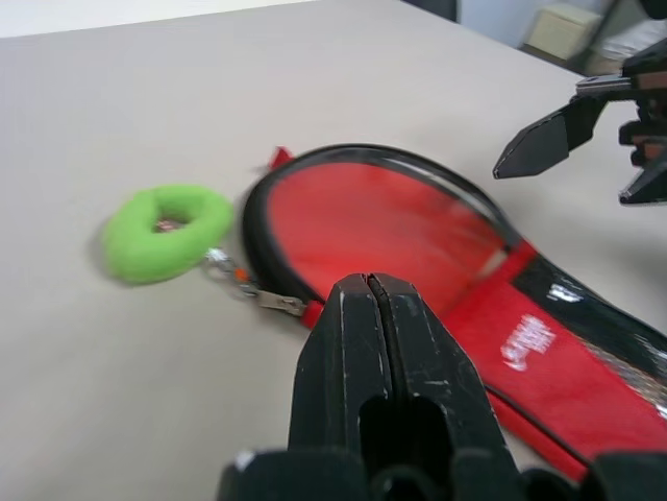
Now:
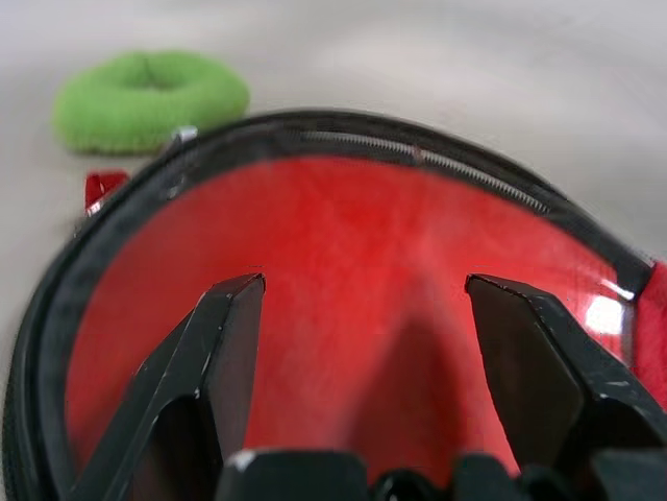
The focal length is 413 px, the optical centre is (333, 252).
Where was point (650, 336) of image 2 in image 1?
[519, 265]
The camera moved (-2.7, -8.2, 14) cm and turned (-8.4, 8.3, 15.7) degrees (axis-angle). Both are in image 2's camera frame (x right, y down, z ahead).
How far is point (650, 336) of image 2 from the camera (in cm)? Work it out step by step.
Same point in image 1: (519, 265)
Lens distortion: small
Corrected for the turn = (519, 265) rotated by (8.4, -8.3, -15.7) degrees = (442, 165)
Disparity in x = 442 - 650 = -208 px
Pixels from centre = 442 - 333 = 109 px
Depth = (focal length * move right - pixels from centre * move ahead) / disparity = (413 * (-2.7) - 109 * 14) / (-208) = (-1115.1 - 1526) / (-208) = -2641.1 / (-208) = 12.7 cm
